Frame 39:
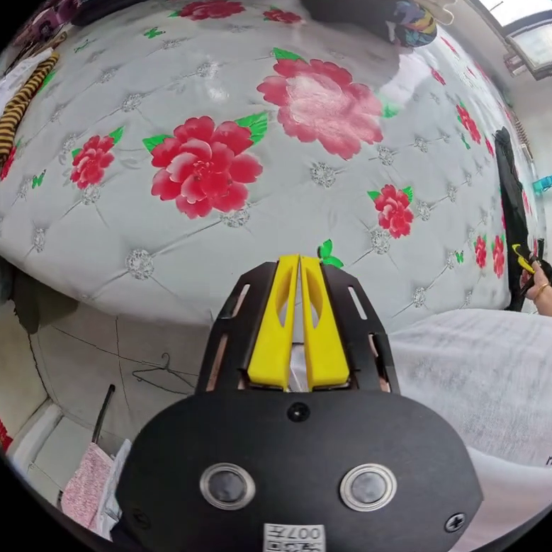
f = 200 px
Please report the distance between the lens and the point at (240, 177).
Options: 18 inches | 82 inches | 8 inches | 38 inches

8 inches

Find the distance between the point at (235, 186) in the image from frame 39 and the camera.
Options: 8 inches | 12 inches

8 inches

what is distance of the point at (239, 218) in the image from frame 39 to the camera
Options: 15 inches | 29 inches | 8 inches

8 inches

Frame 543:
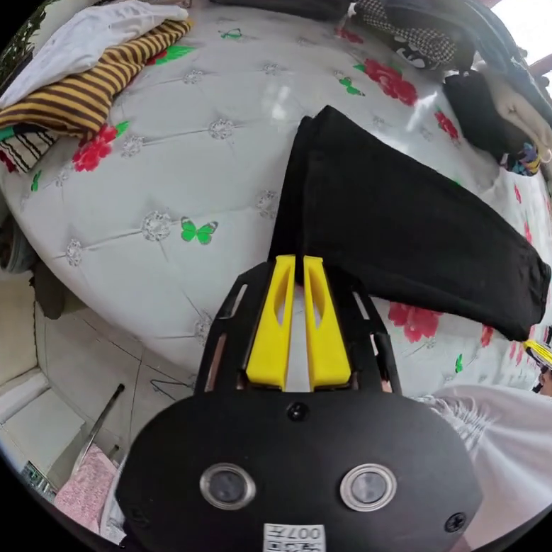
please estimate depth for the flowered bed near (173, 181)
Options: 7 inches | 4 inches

7 inches

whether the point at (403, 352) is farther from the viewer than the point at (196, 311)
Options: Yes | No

Yes

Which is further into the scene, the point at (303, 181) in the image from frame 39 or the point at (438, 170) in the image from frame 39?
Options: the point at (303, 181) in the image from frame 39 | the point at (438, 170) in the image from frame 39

the point at (438, 170) in the image from frame 39

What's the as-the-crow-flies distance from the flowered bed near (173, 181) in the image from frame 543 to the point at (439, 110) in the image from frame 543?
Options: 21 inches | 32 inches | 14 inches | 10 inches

21 inches

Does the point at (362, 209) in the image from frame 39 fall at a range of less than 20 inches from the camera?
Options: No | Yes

Yes

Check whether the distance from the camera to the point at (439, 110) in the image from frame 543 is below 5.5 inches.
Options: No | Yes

No

